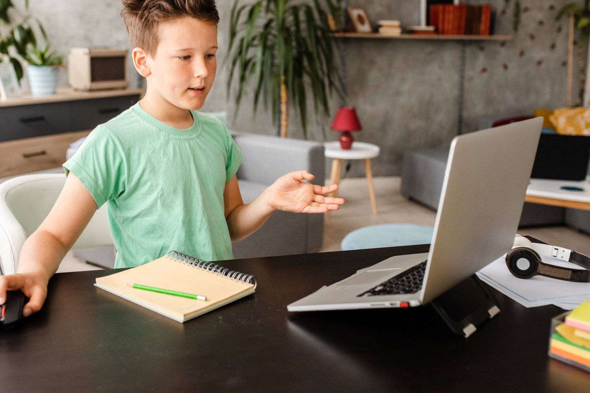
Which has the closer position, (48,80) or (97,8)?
(48,80)

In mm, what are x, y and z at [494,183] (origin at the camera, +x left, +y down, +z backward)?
(-287, -20, -903)

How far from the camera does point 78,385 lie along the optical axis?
28.8 inches

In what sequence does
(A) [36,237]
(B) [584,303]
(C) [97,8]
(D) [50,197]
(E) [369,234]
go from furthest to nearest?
(C) [97,8] → (E) [369,234] → (D) [50,197] → (A) [36,237] → (B) [584,303]

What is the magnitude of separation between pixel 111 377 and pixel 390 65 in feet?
16.1

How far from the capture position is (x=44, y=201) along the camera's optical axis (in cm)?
152

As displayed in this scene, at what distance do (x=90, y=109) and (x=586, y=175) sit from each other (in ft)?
9.54

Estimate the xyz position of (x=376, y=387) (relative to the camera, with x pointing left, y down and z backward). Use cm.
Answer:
(-10, 23, -75)

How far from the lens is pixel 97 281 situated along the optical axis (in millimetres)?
1020

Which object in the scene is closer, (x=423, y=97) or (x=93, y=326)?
(x=93, y=326)

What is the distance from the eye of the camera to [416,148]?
18.3 ft

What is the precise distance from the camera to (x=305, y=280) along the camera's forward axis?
1.07m

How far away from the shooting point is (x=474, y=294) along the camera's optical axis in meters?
1.03

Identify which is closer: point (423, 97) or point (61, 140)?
point (61, 140)

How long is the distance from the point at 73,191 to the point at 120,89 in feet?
10.4

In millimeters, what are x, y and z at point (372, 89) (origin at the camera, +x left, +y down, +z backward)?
(-664, -925, -5323)

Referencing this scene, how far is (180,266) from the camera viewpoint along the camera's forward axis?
1.08 metres

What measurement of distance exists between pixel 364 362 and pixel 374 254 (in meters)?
0.42

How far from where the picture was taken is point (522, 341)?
89cm

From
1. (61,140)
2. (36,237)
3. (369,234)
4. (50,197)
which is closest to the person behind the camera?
(36,237)

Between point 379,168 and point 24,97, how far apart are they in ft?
10.0

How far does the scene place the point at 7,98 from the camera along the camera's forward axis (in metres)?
3.47

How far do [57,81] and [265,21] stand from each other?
1.66 metres
